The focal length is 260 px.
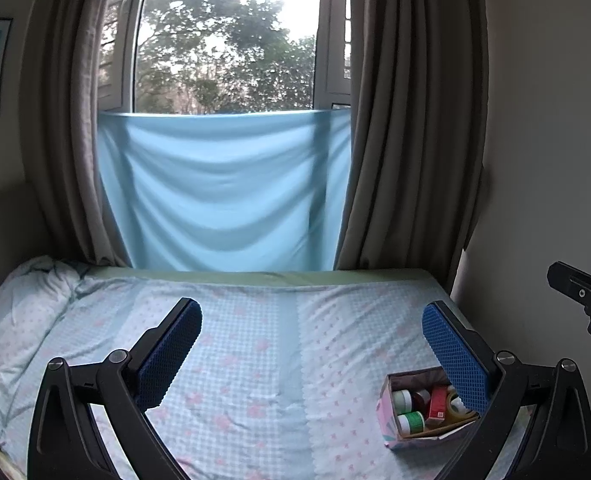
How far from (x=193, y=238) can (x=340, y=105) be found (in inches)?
35.49

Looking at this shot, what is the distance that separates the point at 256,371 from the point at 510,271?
908 millimetres

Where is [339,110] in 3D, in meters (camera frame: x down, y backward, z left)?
(-0.545, -1.002, -0.181)

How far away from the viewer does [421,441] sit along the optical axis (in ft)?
1.256

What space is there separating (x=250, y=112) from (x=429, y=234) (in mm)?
936

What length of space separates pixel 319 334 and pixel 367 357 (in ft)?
0.540

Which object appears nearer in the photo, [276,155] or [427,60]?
[427,60]

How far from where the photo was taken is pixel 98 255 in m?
0.942

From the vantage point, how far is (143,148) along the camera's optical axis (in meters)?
0.998

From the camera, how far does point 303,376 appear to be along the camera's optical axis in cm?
63.1

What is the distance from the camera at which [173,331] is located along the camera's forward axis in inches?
3.60

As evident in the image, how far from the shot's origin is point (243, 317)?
2.681ft

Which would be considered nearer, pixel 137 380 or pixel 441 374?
pixel 137 380

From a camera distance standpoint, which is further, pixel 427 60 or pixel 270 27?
pixel 270 27

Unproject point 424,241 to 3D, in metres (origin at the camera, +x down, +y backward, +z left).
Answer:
(0.010, -1.064, -0.562)

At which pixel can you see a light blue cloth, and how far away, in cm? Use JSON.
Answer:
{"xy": [223, 196], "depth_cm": 112.1}

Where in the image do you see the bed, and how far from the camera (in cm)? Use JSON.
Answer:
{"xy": [249, 350], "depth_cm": 70.4}

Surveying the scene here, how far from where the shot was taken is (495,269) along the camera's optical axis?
0.798 metres

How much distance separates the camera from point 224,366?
0.646 metres
